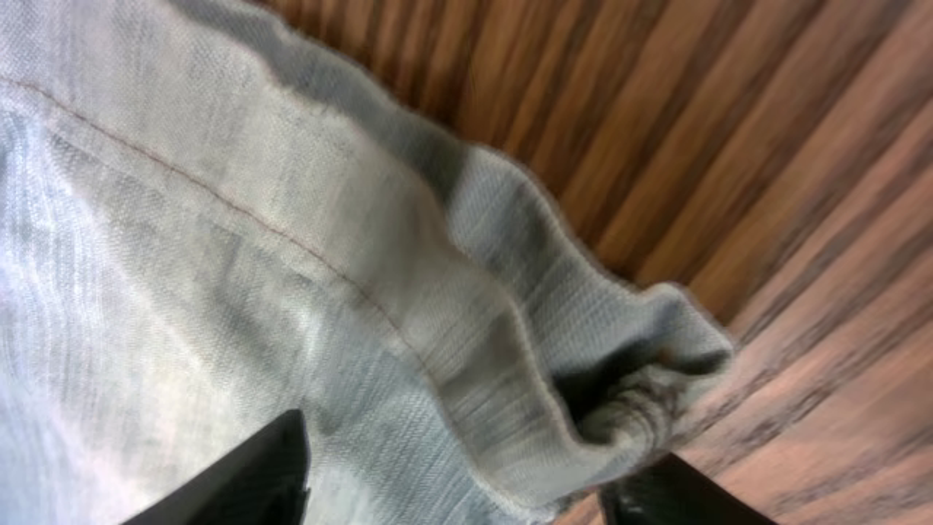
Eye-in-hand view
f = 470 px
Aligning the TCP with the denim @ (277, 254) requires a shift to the left.
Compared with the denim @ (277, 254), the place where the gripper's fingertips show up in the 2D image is lower.
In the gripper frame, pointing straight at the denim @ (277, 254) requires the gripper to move up.
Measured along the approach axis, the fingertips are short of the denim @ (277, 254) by 1.1 cm.
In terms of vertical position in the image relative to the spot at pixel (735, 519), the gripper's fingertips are further up.
